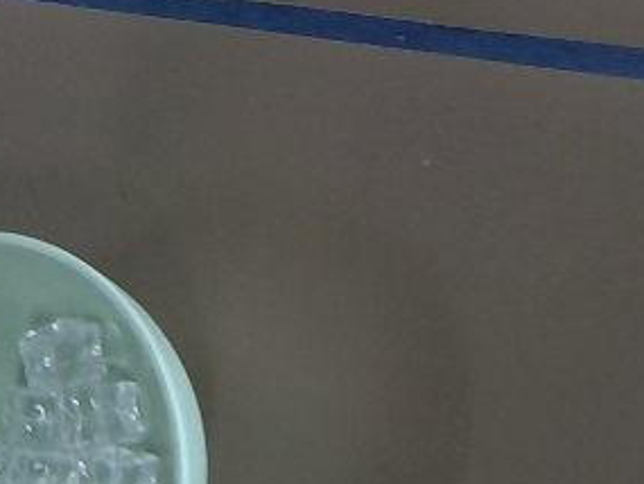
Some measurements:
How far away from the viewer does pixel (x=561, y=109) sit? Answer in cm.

31.3 cm from the camera.

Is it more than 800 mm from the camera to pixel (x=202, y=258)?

No.

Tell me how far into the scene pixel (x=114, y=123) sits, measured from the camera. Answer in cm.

Roughly 36.1 cm from the viewpoint.

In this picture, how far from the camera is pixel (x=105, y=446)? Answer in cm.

34.0 cm.

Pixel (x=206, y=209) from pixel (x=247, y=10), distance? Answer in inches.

It comes to 2.7 in.

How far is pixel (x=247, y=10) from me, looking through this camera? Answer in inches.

13.9 in from the camera.

